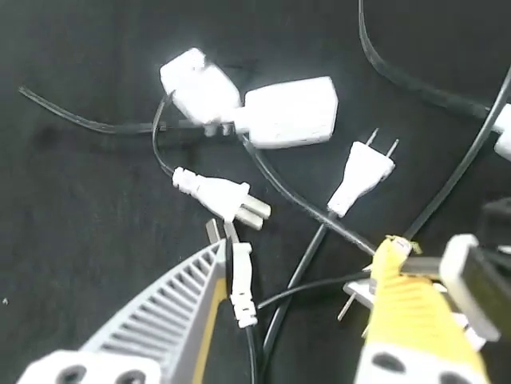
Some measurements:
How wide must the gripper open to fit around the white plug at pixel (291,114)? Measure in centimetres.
3.6cm
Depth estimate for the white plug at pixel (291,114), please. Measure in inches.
8.0in
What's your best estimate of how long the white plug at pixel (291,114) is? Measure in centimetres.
5.9cm
